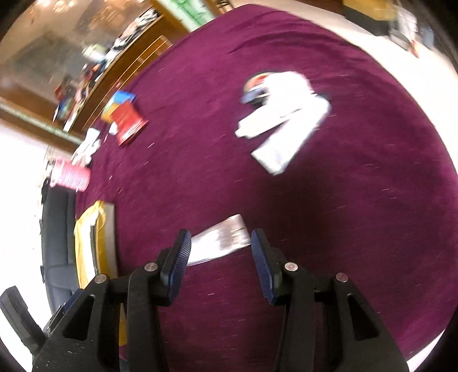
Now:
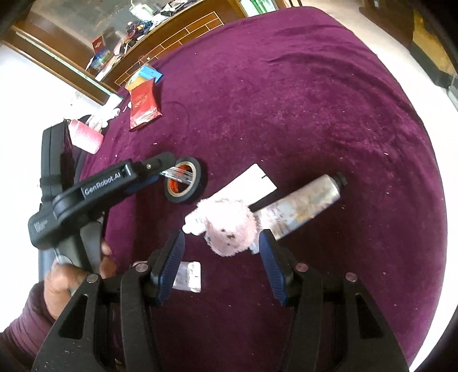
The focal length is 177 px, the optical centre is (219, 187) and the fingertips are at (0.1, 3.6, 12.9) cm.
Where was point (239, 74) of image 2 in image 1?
[210, 67]
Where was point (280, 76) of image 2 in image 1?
[245, 57]
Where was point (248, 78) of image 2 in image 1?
[219, 67]
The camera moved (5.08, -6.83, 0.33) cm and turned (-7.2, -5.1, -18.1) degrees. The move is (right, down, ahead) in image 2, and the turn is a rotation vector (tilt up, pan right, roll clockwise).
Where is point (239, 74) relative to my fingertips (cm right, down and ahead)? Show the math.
Match in image 1: (210, 67)
Lens distortion: too large to triangulate
Depth ≈ 24.9 cm
Right of the camera ≈ 3.4 cm
Down from the camera ≈ -18.9 cm
From the fingertips = (right, down, depth) - fingertips = (3.4, -18.9, 24.9) - (0.1, 3.6, 12.9) = (3.3, -22.5, 12.0) cm
Between the fingers? no
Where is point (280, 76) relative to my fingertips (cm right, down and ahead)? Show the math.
Match in image 1: (245, 57)
Lens distortion: too large to triangulate
Depth ≈ 20.5 cm
Right of the camera ≈ 8.8 cm
Down from the camera ≈ -15.9 cm
From the fingertips = (right, down, depth) - fingertips = (8.8, -15.9, 20.5) - (0.1, 3.6, 12.9) = (8.7, -19.5, 7.6) cm
Between the fingers? no
